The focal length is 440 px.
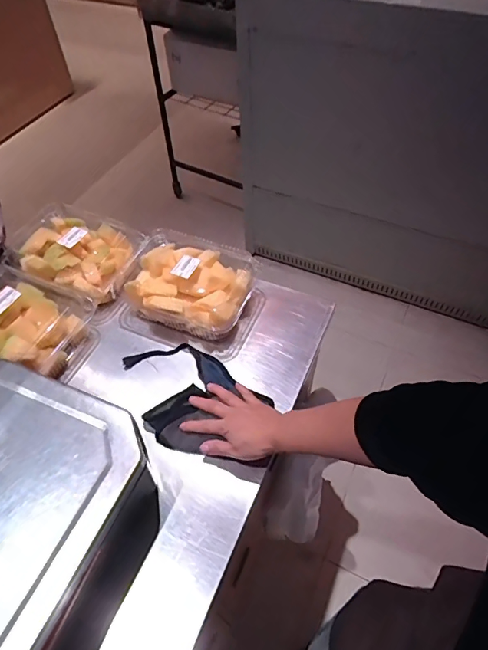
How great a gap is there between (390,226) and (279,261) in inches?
21.19

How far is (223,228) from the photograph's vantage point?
7.915ft

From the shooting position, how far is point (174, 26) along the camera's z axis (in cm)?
161.8

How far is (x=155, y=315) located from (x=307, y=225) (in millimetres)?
1174

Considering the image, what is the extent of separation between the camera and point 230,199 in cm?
226.1

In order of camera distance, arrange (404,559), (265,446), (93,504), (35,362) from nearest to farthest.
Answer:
(93,504) → (265,446) → (35,362) → (404,559)

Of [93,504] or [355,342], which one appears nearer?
[93,504]

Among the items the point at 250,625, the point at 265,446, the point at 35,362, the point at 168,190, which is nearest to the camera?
the point at 265,446

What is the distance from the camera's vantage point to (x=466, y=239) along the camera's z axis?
1576 mm

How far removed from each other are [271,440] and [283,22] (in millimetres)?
1226

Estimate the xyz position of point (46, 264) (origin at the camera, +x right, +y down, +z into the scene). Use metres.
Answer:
(-0.357, -0.110, 0.793)

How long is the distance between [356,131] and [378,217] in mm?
343

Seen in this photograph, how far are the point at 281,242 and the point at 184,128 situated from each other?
70.7 centimetres

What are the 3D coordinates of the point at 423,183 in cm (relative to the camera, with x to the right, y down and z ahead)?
(62.3, -49.3, 152.8)

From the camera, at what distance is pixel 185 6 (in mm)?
1504

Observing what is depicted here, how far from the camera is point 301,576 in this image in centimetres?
121.8

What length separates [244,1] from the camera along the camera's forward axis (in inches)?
48.14

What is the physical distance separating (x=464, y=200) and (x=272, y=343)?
1113 mm

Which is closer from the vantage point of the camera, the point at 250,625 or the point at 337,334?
the point at 250,625

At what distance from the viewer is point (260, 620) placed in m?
1.110

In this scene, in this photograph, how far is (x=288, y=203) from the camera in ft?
5.751

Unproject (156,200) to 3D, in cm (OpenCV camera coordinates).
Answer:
(-46.3, -66.4, 233.6)

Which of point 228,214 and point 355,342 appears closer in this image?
point 355,342
